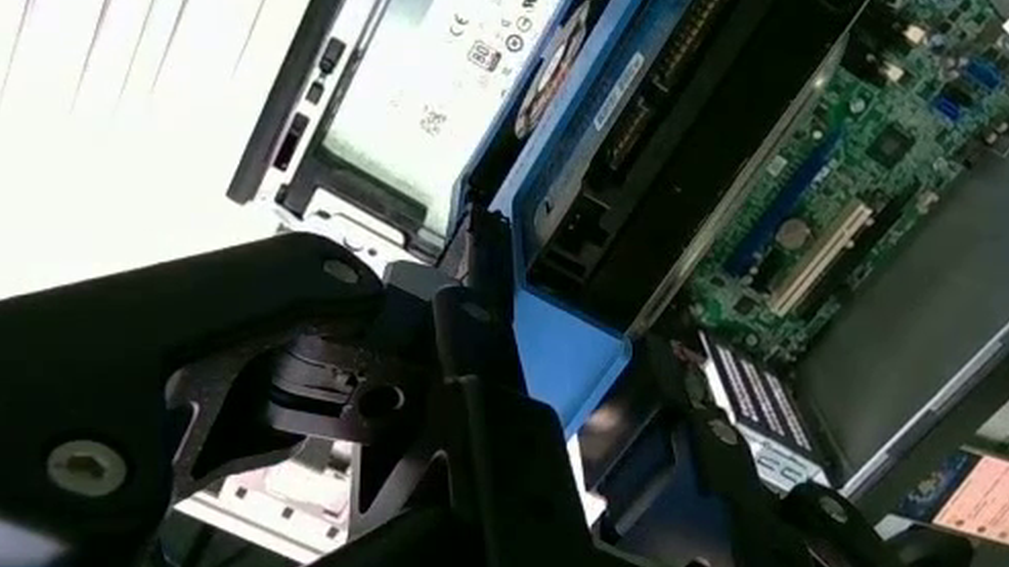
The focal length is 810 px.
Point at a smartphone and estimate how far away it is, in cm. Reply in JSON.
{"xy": [1007, 498], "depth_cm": 61.8}
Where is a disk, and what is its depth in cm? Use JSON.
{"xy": [684, 76], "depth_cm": 13.1}
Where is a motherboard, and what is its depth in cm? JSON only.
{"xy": [846, 179], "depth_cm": 48.8}
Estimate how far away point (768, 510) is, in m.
0.10
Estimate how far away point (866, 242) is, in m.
0.51
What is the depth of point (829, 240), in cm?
49.8
